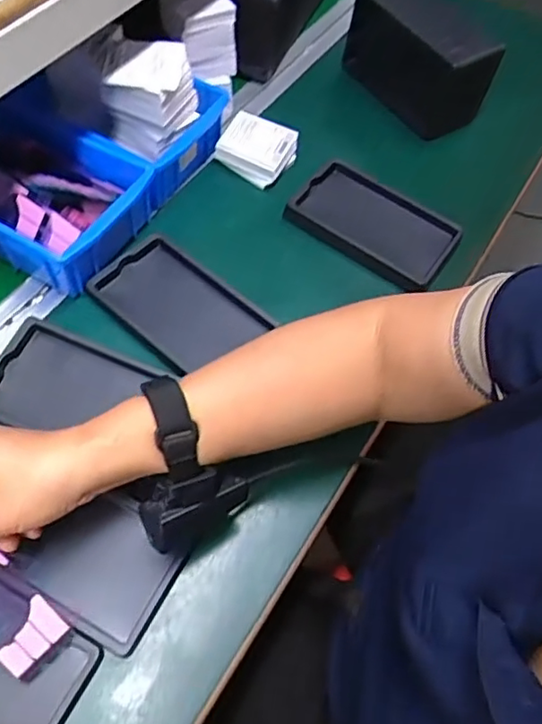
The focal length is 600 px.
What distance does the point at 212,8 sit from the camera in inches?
23.03

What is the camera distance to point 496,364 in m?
0.33

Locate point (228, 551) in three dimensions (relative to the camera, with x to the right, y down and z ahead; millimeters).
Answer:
(-32, 143, 453)

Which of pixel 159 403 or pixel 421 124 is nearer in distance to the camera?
pixel 159 403

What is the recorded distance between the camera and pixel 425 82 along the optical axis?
0.67 m

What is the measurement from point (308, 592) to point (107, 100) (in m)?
0.51

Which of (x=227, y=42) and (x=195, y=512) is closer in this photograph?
(x=195, y=512)

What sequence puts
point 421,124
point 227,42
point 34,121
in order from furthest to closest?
1. point 421,124
2. point 227,42
3. point 34,121

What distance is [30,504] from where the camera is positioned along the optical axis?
35.6cm

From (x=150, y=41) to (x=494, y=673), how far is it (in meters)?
0.55

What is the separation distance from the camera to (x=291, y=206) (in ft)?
1.98

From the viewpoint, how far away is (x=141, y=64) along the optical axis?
540 millimetres

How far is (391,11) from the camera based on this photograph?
2.126 ft

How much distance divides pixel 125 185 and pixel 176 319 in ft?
0.45

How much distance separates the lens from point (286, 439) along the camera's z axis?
1.368 feet

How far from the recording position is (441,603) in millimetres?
303

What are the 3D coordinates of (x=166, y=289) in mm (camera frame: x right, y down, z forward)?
(-104, -71, 593)

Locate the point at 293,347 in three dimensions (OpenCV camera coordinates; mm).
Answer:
(15, -10, 414)

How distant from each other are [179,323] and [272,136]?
22.1cm

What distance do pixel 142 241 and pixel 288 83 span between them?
327 millimetres

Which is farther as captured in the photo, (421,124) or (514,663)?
(421,124)

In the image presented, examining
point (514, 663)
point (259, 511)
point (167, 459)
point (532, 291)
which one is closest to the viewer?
point (514, 663)

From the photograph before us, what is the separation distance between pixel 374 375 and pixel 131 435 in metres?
0.16
